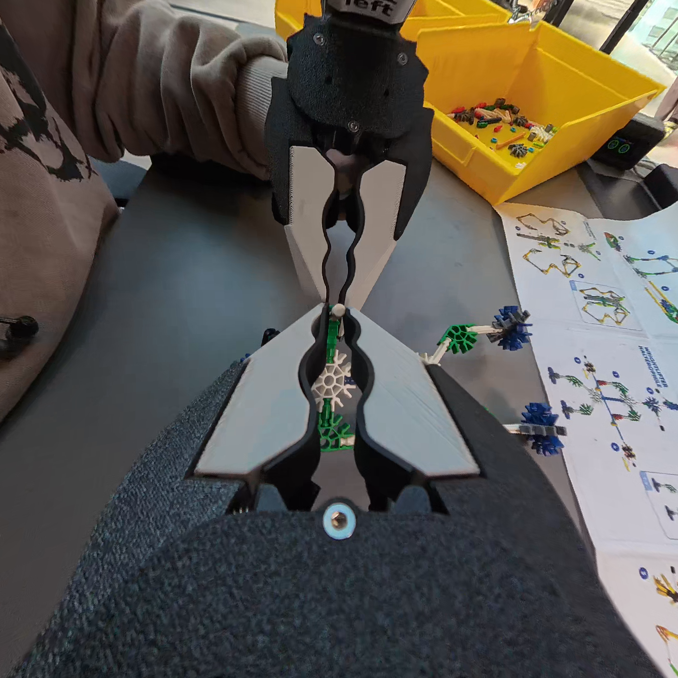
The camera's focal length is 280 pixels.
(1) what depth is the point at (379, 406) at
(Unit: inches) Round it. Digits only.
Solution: 3
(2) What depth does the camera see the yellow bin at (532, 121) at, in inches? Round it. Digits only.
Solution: 19
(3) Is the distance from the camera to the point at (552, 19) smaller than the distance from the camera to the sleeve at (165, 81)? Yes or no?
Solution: no
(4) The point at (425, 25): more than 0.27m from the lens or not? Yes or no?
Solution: yes
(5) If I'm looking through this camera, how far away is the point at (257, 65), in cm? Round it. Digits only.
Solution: 22
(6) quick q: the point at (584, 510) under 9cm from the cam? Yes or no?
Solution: no
